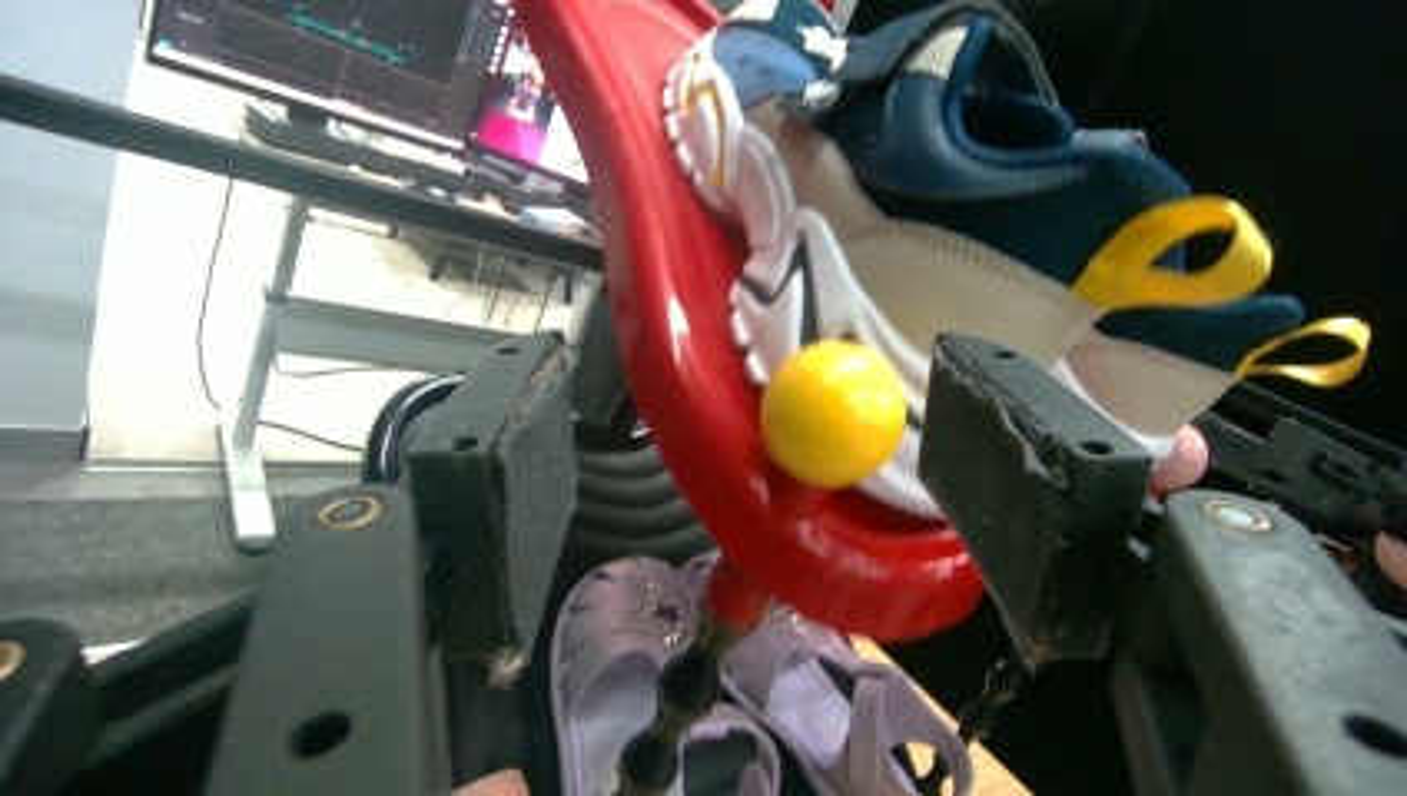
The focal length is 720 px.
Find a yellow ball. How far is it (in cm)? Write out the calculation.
Location: (834, 409)
Endpoints: (778, 466), (884, 361)
Span in the image = sqrt((884 - 778)^2 + (466 - 361)^2) = 149 px
Physical span: about 3.3 cm
Distance from the camera = focal length * physical span / span in the image = 720 * 3.3 / 149 = 15.9 cm
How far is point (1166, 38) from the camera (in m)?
1.266
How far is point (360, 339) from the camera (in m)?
1.687
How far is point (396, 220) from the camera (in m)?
0.988
